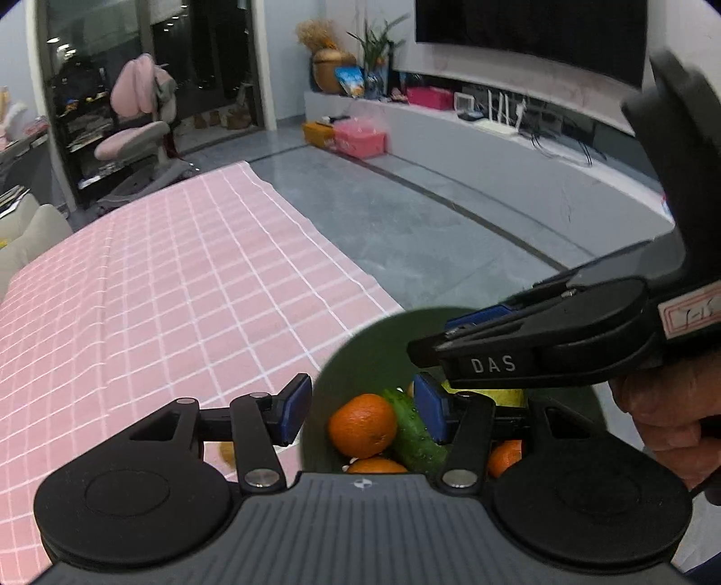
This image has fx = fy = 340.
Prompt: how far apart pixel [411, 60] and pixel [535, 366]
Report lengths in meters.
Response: 2.169

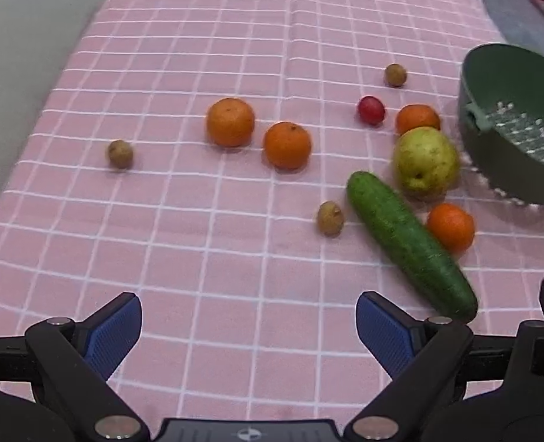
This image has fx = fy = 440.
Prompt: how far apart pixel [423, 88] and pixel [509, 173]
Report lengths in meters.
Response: 0.179

